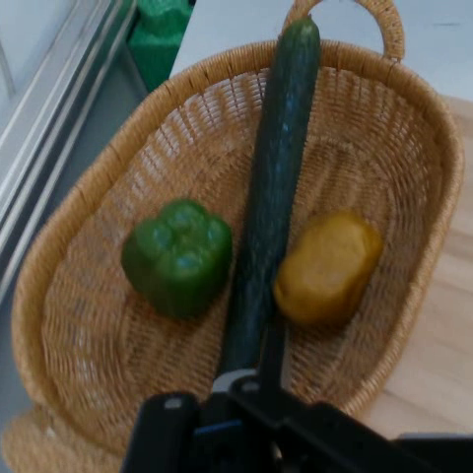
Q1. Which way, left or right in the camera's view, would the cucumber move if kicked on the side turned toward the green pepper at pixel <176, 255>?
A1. Right.

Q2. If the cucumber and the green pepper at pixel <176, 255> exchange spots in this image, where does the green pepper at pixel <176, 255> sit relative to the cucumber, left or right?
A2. Right.

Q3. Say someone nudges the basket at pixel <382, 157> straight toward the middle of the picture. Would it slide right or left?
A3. Left.

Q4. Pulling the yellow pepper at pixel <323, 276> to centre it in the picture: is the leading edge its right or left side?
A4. Left.

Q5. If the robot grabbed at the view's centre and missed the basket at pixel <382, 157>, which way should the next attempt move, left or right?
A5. Right.

